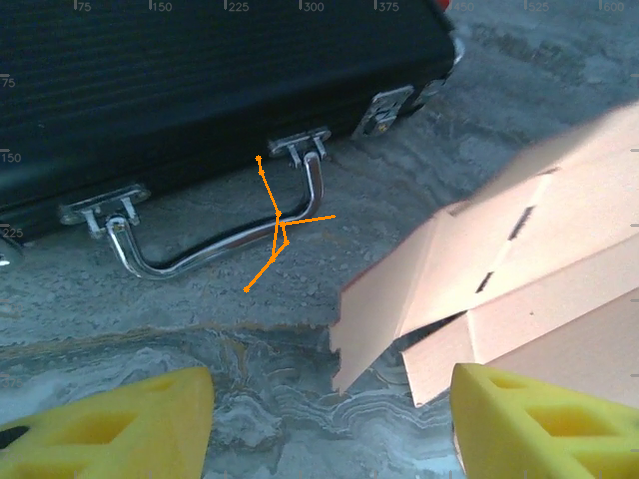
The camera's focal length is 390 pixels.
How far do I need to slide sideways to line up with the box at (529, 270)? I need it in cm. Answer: 10.2 cm to the right
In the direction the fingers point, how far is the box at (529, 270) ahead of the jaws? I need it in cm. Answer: ~10.4 cm
